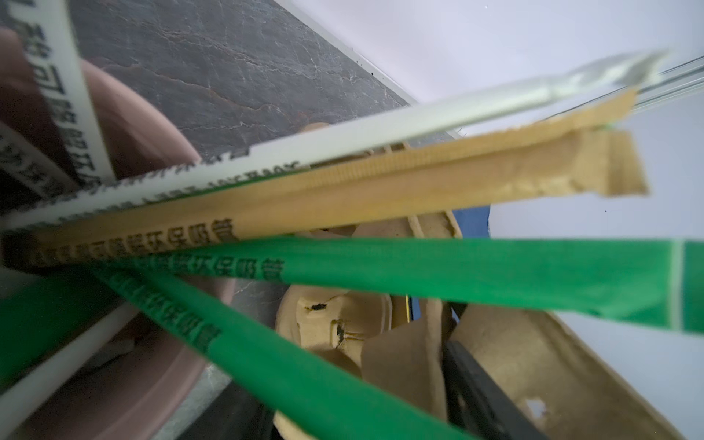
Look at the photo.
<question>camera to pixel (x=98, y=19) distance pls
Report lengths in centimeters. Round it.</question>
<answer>15 centimeters</answer>
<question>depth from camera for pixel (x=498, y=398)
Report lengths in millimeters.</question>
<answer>66 millimeters</answer>
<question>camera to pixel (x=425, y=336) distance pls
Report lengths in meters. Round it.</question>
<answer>0.09 meters</answer>
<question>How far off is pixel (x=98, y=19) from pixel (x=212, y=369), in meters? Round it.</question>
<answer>0.22 meters</answer>
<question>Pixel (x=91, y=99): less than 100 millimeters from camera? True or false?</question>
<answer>true</answer>
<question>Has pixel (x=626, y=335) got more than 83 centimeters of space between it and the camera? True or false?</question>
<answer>false</answer>
